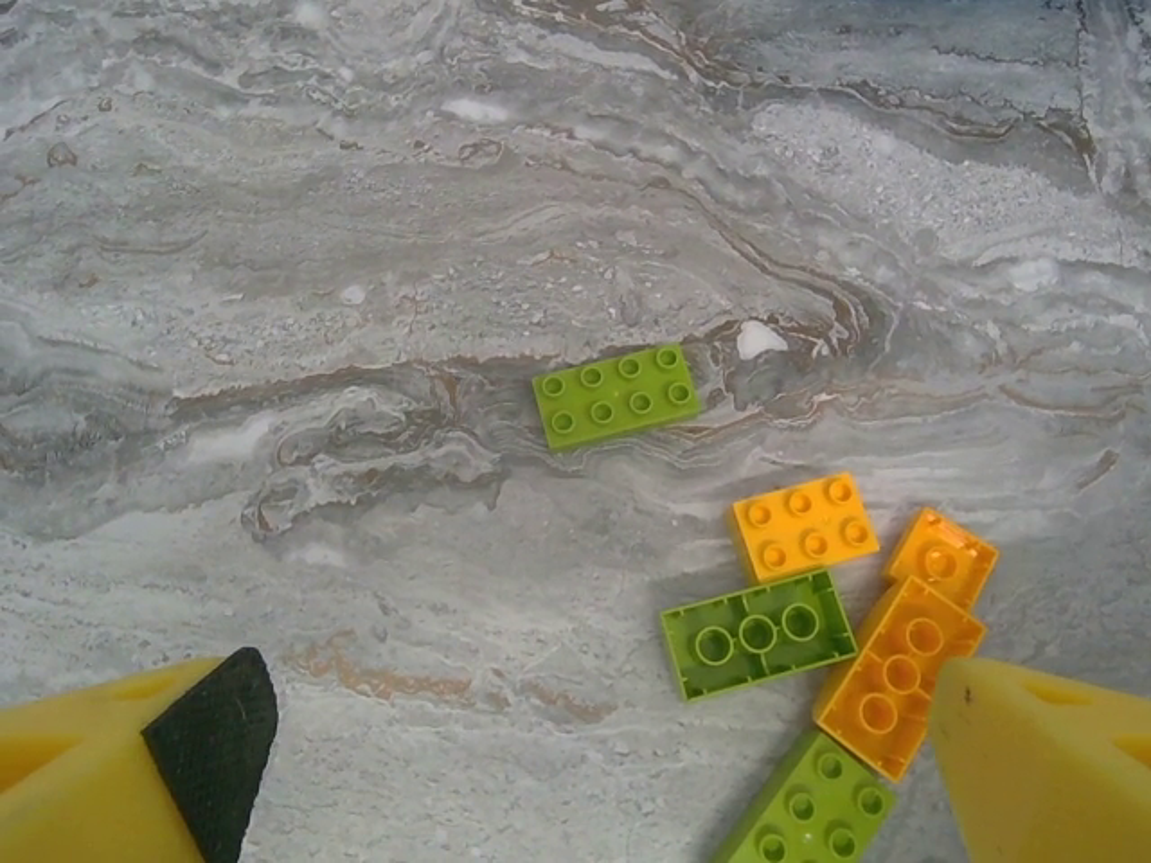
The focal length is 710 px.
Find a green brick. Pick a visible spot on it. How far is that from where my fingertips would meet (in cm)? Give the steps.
Where the fingertips would meet: at (594, 698), depth ≈ 9.3 cm
Green brick: at (594, 403), depth ≈ 28.6 cm
Ahead = object depth - fingertip depth = 28.6 - 9.3 = 19.3 cm
Right of the fingertips ≈ 0.3 cm
Down from the fingertips ≈ -4.7 cm
Total distance = √(ahead² + right² + down²) = √(19.3² + 0.3² + (-4.7)²) = 19.9 cm
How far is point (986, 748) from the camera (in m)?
0.080
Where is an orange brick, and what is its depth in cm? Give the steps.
Pixel: (937, 552)
Edge pixels: (902, 539), (984, 584)
Size in pixels = √((984 - 902)² + (584 - 539)²) = 94 px
Actual size ≈ 3.4 cm
Depth = focal length × actual size / size in pixels = 710 × 3.4 / 94 = 25.7 cm
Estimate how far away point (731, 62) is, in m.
0.358
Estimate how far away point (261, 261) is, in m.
0.319
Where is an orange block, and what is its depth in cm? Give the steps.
Pixel: (873, 702)
Edge pixels: (850, 749), (947, 600)
Size in pixels = √((947 - 850)² + (749 - 600)²) = 178 px
Actual size ≈ 6.4 cm
Depth = focal length × actual size / size in pixels = 710 × 6.4 / 178 = 25.5 cm
